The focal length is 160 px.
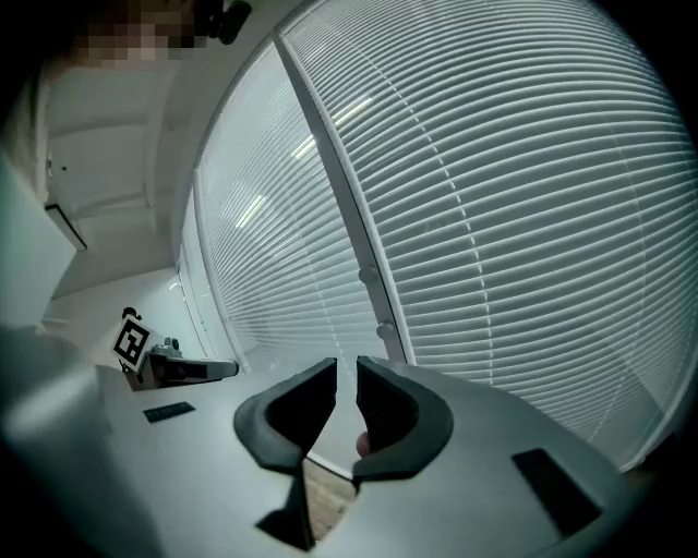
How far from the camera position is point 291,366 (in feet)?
1.927

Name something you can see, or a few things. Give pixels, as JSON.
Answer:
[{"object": "mullion", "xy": [360, 251]}]

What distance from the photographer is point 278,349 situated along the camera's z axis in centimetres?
61.2

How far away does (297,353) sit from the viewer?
54.3 centimetres

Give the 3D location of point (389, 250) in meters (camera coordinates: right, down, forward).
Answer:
(0.080, -0.051, 0.309)

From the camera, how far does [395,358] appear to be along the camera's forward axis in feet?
1.089

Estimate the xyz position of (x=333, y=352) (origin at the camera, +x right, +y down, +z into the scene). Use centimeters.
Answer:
(-4.4, 21.6, 44.0)

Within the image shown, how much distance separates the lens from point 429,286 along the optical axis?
0.282 metres

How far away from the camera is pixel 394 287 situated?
1.037ft

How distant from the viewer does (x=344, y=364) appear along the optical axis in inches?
16.73

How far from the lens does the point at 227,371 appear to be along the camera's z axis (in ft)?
0.622
